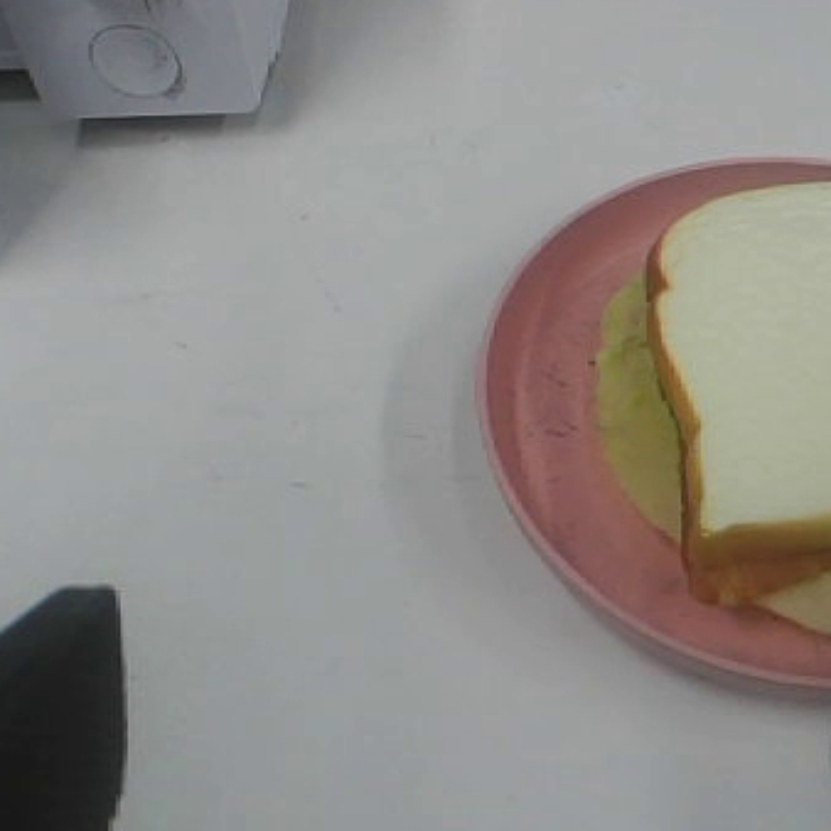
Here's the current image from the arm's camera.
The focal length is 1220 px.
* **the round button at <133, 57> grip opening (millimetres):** 35
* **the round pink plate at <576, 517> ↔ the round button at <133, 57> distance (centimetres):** 27
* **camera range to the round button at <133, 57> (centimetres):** 50
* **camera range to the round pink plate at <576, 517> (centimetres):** 39
